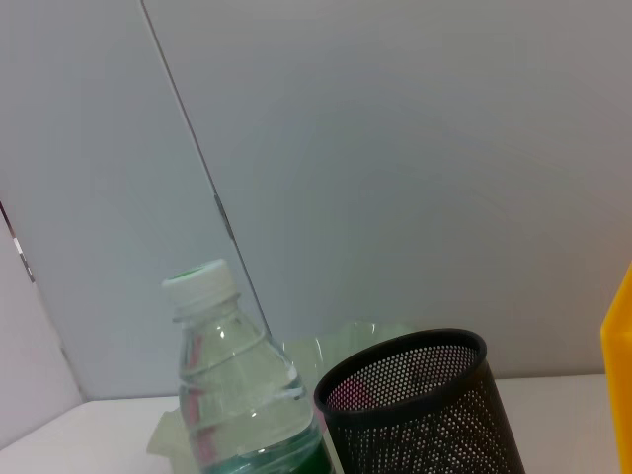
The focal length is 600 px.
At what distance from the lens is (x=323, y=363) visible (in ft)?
1.776

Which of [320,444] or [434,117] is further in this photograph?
[434,117]

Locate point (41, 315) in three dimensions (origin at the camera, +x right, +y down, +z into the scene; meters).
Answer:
(-0.385, 0.106, 0.828)

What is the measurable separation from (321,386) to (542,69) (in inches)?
9.69

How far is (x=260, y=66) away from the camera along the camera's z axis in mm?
502

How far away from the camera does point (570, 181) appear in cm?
39.6

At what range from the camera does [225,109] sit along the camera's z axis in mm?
539

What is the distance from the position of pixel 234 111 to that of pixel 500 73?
0.781 ft

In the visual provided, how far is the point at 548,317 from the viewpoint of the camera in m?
0.434

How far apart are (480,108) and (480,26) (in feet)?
0.173

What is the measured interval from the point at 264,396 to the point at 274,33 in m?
0.322

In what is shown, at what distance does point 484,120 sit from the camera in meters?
0.414

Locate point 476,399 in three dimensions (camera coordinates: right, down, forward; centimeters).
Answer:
(6.4, 6.8, 25.2)

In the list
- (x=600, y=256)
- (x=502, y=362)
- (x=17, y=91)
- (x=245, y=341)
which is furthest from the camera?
(x=17, y=91)

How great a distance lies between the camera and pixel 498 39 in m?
0.392

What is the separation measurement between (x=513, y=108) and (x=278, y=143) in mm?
202

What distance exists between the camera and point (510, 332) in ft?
1.491

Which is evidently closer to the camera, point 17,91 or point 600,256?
point 600,256

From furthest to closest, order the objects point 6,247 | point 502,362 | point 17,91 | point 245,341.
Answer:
point 6,247
point 17,91
point 502,362
point 245,341

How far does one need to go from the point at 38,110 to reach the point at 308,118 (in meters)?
0.379

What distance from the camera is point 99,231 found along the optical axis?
705 millimetres

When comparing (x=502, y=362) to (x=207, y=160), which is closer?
(x=502, y=362)

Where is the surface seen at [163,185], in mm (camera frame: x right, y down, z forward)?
(-164, -55, 618)
